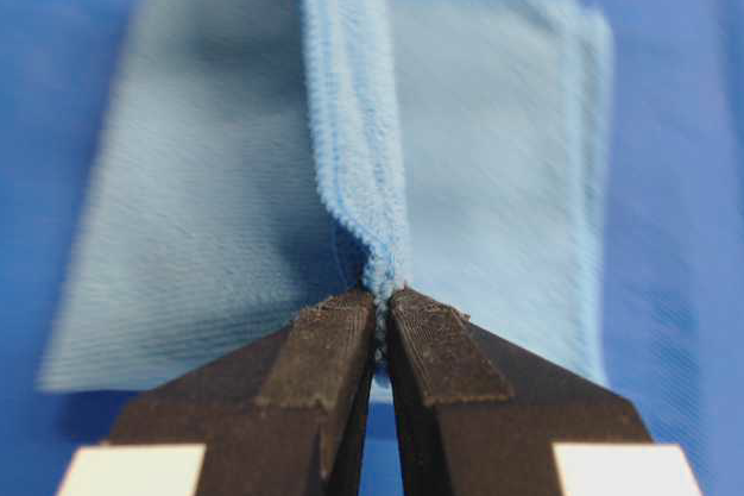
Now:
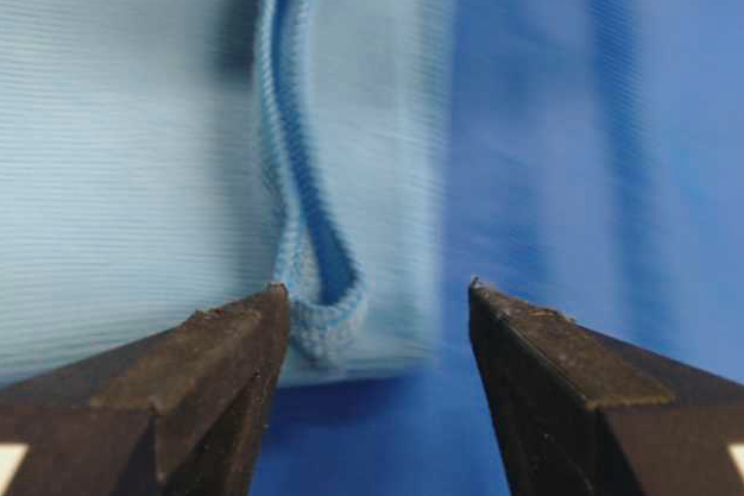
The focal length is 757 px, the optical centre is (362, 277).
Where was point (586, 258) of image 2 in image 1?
[736, 320]
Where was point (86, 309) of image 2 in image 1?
hidden
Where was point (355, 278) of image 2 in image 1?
moved
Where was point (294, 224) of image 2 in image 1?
moved
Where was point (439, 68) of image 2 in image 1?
[610, 146]
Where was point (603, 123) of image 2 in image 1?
out of view
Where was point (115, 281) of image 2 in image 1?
hidden
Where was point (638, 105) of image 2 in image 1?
out of view
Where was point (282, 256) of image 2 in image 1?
moved
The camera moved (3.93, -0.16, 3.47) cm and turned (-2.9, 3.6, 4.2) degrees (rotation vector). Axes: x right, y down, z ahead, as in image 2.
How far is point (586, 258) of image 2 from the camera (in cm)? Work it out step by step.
In image 1: (736, 320)
Lens distortion: small
Corrected for the turn = (736, 320) rotated by (2.9, -3.6, -4.2) degrees = (679, 256)
Parallax in x = 679 - 586 = 93 px
Pixels from centre = 679 - 362 = 317 px
Depth = (focal length × move right - pixels from centre × move ahead) / parallax = (757 × 3.93 - 317 × 3.47) / 93 = (2975.01 - 1099.99) / 93 = 1875.02 / 93 = 20.2 cm
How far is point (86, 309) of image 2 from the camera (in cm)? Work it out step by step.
In image 1: hidden, so can't triangulate
Depth ≈ 17.2 cm
